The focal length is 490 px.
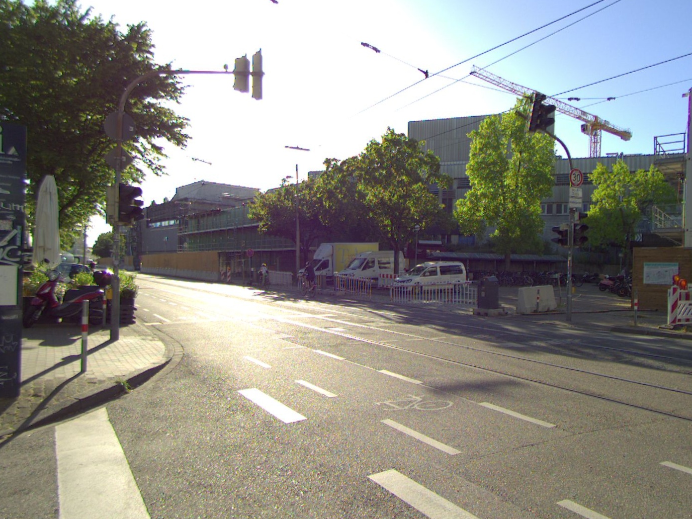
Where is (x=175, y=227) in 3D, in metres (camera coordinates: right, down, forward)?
(-27.77, -4.92, 78.33)

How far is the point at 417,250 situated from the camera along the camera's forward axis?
56.8m

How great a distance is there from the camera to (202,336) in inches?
414

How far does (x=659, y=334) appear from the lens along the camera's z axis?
1309cm

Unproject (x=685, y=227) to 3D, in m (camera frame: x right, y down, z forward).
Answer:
(13.93, -1.24, 20.78)

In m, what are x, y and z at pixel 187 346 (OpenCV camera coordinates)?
(-3.03, 1.60, 9.19)

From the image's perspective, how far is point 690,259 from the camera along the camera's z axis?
64.1ft

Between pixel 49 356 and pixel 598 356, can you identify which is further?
pixel 598 356

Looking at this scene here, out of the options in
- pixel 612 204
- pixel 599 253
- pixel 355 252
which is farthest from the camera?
pixel 599 253

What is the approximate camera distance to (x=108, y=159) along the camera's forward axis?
977 centimetres

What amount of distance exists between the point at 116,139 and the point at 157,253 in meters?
67.9

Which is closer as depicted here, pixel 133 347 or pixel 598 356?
pixel 133 347

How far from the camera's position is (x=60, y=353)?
744 centimetres

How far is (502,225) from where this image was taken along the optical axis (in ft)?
137

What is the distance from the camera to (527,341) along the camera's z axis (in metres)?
10.8

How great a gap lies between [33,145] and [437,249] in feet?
138

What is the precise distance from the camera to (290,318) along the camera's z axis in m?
14.0

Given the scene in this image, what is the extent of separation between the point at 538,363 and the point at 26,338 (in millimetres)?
8969

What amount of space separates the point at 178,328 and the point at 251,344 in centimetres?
319

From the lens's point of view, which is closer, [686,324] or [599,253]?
[686,324]

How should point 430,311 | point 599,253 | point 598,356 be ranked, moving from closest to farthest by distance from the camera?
point 598,356 < point 430,311 < point 599,253

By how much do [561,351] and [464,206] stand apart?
3341 centimetres

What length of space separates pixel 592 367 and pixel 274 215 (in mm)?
34688
